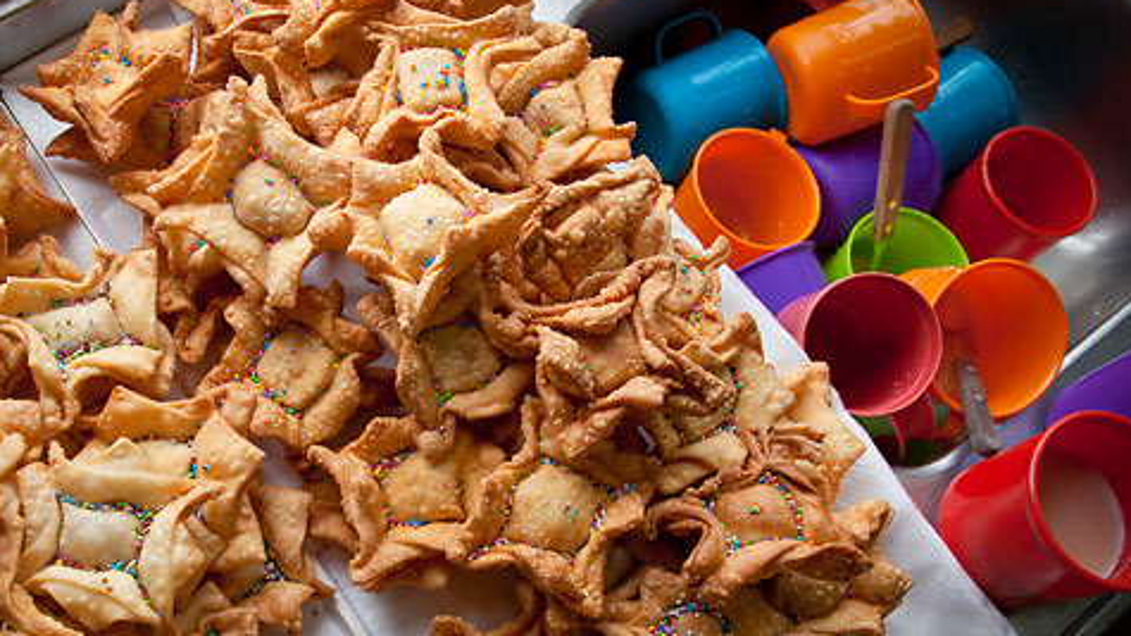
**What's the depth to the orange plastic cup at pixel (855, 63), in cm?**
70.0 cm.

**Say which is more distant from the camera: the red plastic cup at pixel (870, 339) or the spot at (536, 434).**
The red plastic cup at pixel (870, 339).

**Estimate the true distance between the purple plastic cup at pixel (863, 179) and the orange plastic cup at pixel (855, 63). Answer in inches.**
2.5 in.

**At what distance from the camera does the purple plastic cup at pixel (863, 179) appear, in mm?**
722 mm.

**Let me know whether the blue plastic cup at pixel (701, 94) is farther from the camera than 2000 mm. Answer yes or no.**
No.

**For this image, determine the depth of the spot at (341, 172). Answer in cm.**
57.9 cm.

